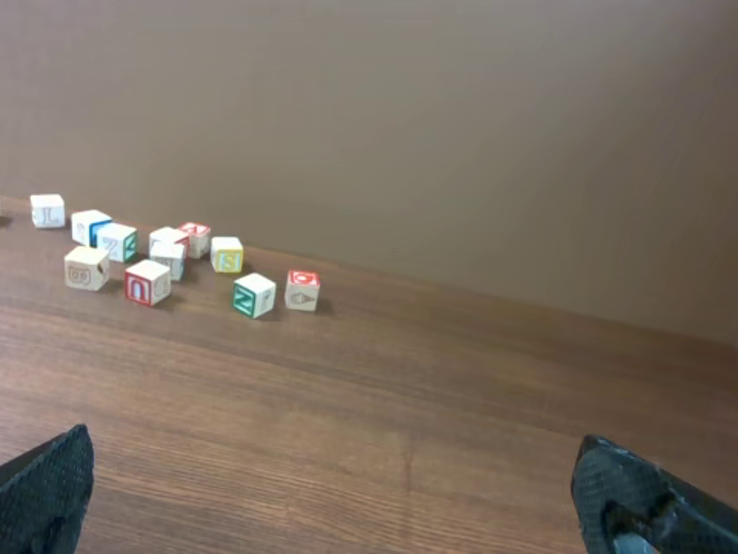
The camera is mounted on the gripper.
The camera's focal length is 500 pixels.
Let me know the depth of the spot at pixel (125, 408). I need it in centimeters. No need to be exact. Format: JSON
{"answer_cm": 33}
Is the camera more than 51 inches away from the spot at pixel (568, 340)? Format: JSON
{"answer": false}
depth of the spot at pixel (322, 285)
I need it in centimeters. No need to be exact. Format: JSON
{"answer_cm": 56}
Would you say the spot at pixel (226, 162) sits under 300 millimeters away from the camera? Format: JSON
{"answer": false}
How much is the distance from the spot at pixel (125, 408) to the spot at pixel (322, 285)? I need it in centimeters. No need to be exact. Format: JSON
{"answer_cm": 27}
